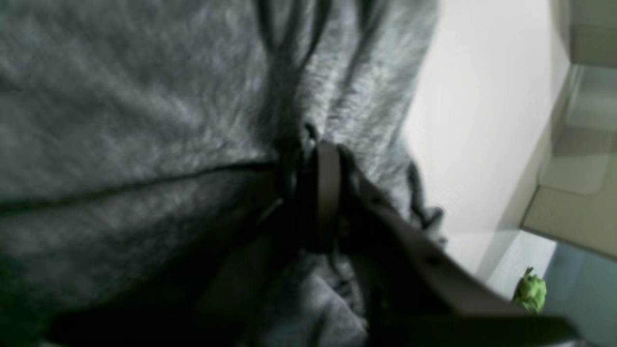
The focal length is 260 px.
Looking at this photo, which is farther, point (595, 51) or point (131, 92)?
point (595, 51)

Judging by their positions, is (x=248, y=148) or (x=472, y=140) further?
(x=472, y=140)

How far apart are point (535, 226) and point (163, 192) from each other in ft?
1.936

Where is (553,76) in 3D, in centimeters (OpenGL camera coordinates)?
(37.4, 15.6, -40.3)

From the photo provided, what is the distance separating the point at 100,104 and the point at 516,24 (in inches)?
14.49

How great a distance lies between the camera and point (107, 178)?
0.090 metres

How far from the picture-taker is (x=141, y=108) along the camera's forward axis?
0.301ft

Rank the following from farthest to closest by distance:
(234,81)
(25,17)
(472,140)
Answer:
(472,140)
(234,81)
(25,17)

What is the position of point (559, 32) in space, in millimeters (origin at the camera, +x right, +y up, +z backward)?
(368, 215, -384)

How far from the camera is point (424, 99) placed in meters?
0.197

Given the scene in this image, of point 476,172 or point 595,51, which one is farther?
point 595,51

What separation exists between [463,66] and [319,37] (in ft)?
0.548

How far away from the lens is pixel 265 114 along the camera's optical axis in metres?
0.114

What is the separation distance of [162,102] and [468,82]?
9.72 inches

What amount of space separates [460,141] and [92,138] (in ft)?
0.879

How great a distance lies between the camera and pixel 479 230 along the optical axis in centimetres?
32.4

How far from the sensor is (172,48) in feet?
0.308

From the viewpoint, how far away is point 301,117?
120mm

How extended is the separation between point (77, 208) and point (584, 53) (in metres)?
0.698

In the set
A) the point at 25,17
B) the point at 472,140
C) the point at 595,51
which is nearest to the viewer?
the point at 25,17

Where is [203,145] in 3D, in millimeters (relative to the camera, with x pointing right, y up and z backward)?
(-45, 13, -108)

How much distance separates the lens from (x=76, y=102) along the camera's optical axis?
0.081 metres

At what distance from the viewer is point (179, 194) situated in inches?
4.12
